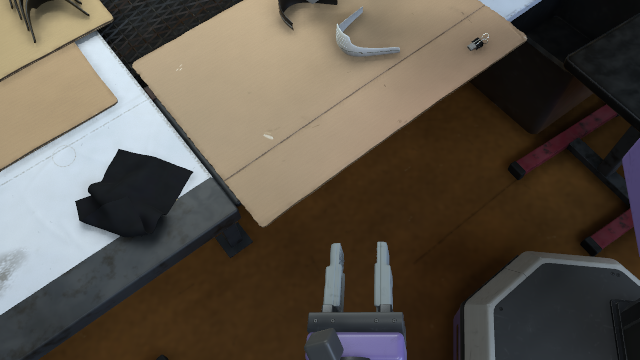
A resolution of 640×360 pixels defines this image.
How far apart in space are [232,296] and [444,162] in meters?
0.75

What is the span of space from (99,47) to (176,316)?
79.0 cm

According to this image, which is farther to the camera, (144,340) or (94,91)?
(144,340)

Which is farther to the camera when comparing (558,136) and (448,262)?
(558,136)

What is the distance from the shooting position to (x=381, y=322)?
0.51 meters

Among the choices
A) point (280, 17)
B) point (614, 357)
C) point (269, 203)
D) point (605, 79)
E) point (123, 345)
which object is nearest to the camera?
point (269, 203)

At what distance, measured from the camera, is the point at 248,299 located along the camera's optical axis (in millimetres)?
1432

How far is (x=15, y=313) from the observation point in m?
0.68

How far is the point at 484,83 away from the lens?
168.6 centimetres

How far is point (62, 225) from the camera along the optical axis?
0.74 metres

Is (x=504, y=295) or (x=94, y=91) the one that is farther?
(x=504, y=295)

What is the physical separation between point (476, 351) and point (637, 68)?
0.74 metres

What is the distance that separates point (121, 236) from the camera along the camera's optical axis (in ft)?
2.39

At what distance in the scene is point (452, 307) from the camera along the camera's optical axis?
1394 millimetres

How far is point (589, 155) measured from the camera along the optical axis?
1.56 metres

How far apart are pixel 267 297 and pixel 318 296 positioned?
14.0cm

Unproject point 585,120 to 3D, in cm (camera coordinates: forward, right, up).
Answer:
(162.1, 82.4, 18.5)

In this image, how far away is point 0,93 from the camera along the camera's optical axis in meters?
0.86

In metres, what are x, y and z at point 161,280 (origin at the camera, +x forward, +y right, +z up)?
(1.471, -0.446, -0.283)

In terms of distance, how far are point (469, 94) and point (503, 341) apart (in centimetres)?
89.4

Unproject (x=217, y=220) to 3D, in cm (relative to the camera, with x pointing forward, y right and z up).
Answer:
(73.2, -14.4, -5.7)

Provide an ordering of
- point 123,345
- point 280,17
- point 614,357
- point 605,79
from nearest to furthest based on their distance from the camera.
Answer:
point 280,17
point 614,357
point 605,79
point 123,345

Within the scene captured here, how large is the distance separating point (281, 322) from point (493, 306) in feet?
1.82
